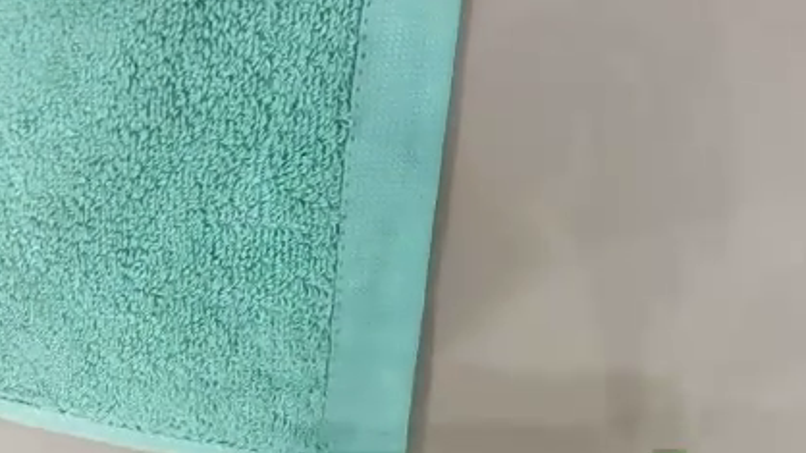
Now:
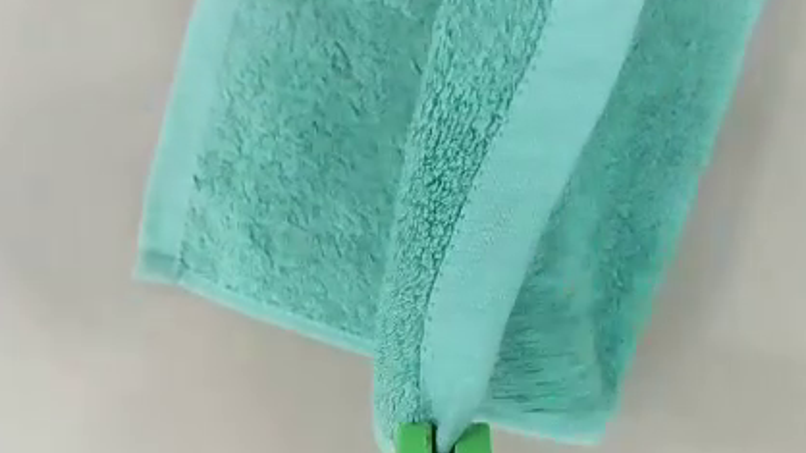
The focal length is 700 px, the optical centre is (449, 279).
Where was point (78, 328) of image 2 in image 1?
out of view
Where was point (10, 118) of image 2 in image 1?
out of view
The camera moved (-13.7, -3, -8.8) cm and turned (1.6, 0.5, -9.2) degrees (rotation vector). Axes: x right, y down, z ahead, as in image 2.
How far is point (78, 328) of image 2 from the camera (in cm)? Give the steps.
In image 1: out of view, so can't triangulate
Estimated depth ≈ 26.0 cm
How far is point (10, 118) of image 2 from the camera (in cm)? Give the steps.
In image 1: out of view, so can't triangulate
Estimated depth ≈ 24.2 cm
